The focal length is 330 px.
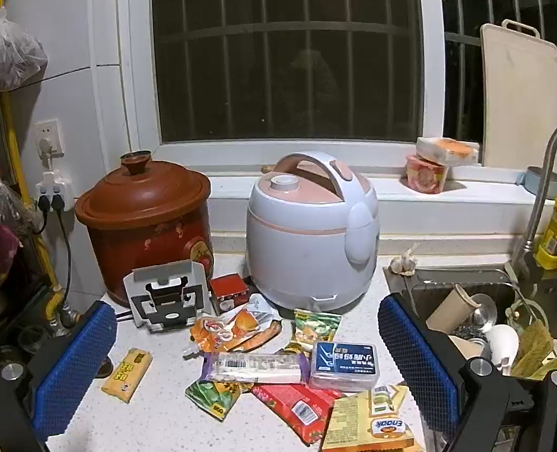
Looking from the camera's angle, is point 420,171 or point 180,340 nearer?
point 180,340

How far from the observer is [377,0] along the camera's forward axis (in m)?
0.651

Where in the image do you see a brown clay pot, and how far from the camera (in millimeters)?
(147,225), 422 millimeters

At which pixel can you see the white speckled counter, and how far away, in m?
(160, 447), 0.290 m

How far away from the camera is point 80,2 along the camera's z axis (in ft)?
1.515

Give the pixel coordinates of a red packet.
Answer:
(295, 410)

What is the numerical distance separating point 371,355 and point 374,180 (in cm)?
41.5

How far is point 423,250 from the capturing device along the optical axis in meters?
0.642

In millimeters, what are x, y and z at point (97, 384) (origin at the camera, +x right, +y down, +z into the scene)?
(-241, 222, 358)

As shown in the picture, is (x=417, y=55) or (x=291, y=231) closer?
(x=291, y=231)

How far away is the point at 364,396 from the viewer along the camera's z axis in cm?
31.5

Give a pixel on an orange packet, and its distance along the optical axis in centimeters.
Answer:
(369, 423), 28.2 centimeters

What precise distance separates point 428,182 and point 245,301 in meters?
0.425

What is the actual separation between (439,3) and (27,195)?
1059mm

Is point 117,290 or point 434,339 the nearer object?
point 434,339

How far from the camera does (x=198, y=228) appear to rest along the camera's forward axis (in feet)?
1.658

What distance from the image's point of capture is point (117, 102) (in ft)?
2.100

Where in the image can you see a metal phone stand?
[168, 299]

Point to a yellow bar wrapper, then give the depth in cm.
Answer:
(126,368), 37.7 cm

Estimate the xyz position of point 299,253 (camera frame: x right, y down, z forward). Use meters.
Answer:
(0.028, 0.036, 0.426)

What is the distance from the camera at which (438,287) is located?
1.826 ft

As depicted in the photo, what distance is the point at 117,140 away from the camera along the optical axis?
66.2 centimetres

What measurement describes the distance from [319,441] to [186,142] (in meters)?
0.658
